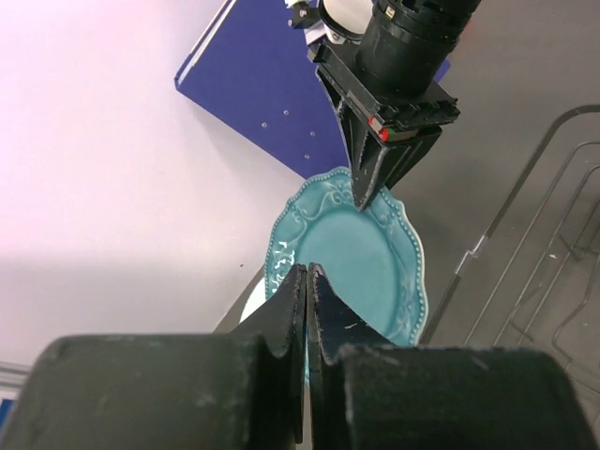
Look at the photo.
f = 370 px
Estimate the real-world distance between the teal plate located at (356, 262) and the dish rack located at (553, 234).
8.2 in
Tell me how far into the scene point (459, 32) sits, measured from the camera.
8.6 in
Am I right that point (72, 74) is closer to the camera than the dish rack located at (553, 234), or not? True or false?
false
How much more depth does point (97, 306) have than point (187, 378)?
23.4 in
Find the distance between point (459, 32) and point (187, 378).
9.8 in
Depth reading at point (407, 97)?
9.6 in
